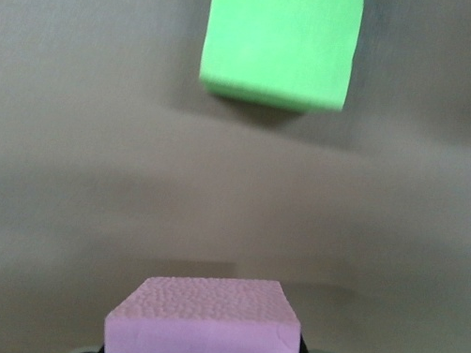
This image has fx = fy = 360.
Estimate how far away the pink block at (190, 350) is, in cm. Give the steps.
True size: about 5.8 cm
Opposite edges: (105, 350), (298, 350)
Size in pixels = 298 - 105 = 193 px
Depth = focal length * true size / size in pixels = 360 * 5.8 / 193 = 10.8 cm
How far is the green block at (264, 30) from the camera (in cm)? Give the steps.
True size: about 6.1 cm
Opposite edges: (210, 21), (355, 46)
Size in pixels = sqrt((355 - 210)^2 + (46 - 21)^2) = 147 px
Depth = focal length * true size / size in pixels = 360 * 6.1 / 147 = 14.9 cm
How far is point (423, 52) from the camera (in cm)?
19.6
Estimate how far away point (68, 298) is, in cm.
22.6
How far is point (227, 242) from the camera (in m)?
0.217
